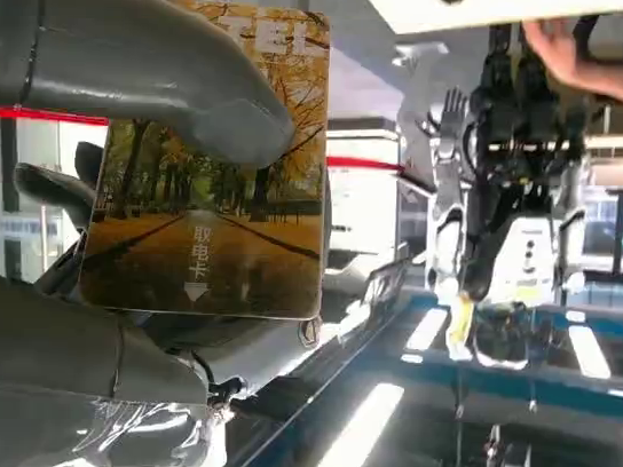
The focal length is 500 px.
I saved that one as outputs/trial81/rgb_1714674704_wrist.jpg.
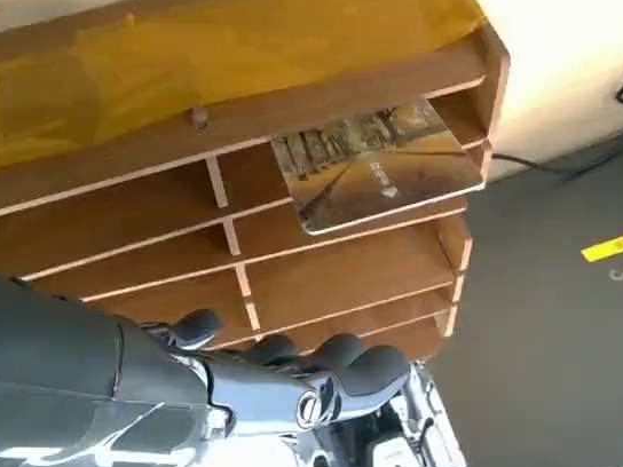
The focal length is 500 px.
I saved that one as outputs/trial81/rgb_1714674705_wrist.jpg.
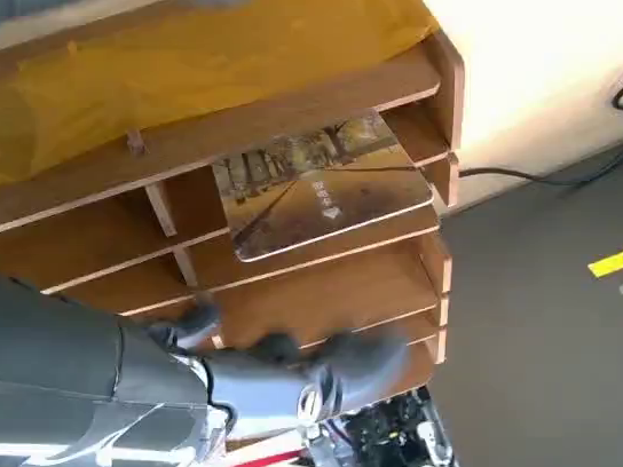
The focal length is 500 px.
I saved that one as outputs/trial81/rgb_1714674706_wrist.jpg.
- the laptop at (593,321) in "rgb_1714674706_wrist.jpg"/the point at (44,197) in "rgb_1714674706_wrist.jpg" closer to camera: The point at (44,197) in "rgb_1714674706_wrist.jpg"
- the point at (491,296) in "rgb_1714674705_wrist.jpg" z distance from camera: 0.4 m
